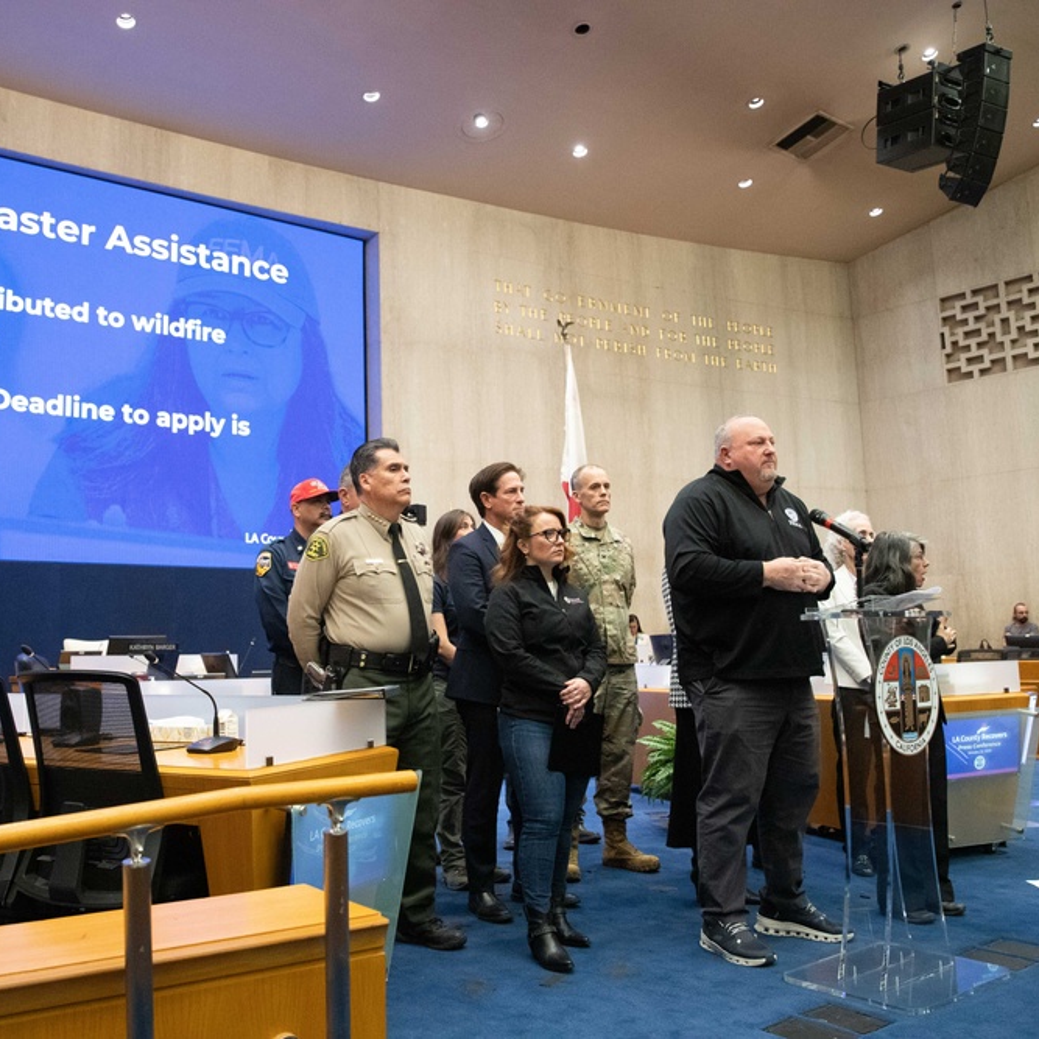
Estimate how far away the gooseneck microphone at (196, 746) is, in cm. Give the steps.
Edge pixels: (156, 650), (216, 753)
Actual span parallel to the image plane ≈ 30.4 cm
Apparent span = √((216 − 156)² + (753 − 650)²) = 119 px
Focal length ≈ 1030 px
Distance from the camera = focal length × actual span / apparent span = 1030 × 30.4 / 119 = 263.1 cm
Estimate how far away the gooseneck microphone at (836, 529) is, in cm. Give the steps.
Edge pixels: (808, 511), (869, 549)
Actual span parallel to the image plane ≈ 18.8 cm
Apparent span = √((869 − 808)² + (549 − 511)²) = 72 px
Distance from the camera = focal length × actual span / apparent span = 1030 × 18.8 / 72 = 268.9 cm
